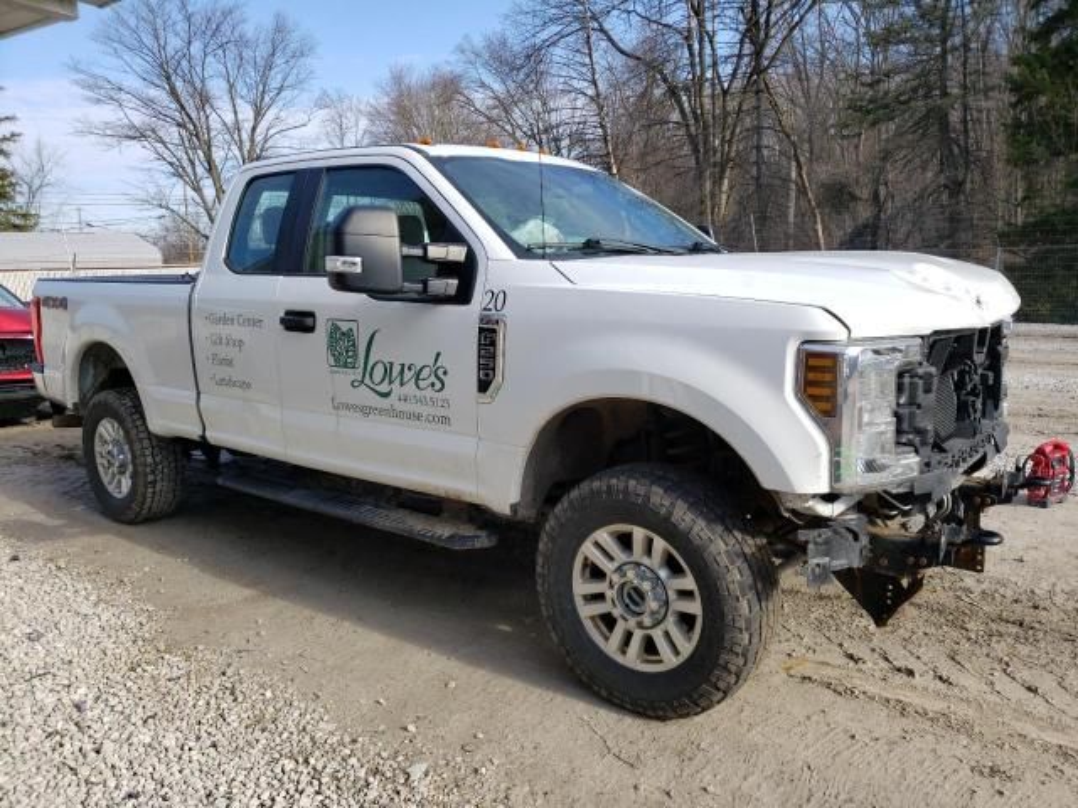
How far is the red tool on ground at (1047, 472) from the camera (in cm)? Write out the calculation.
Endpoints: (1050, 439), (1050, 505)
Real size ≈ 26.7 cm
Apparent size = 505 − 439 = 66 px
Focal length ≈ 950 px
Distance from the camera = focal length × real size ÷ apparent size = 950 × 26.7 ÷ 66 = 384.3 cm
